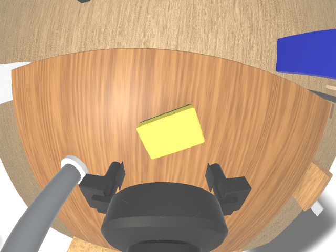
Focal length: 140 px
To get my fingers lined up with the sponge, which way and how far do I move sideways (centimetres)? right 0.9
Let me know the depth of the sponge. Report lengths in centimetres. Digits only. 23.9
